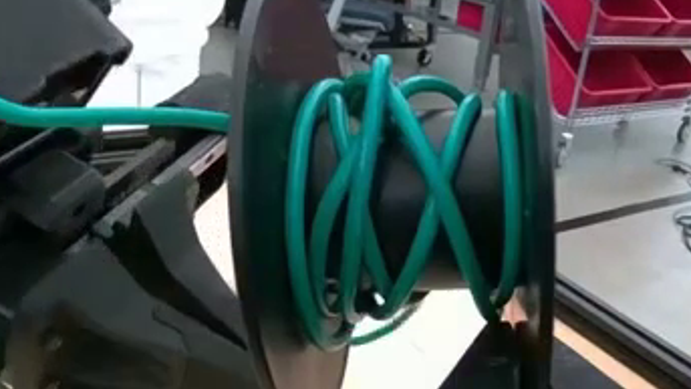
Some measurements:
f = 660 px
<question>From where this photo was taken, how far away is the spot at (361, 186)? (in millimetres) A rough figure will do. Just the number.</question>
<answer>104</answer>
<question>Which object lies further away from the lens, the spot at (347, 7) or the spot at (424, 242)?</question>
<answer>spot at (347, 7)</answer>
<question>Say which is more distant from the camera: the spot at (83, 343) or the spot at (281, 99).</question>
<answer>spot at (83, 343)</answer>
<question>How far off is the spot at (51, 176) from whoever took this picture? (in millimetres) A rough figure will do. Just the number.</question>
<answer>205</answer>
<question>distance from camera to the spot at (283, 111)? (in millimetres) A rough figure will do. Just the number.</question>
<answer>106</answer>
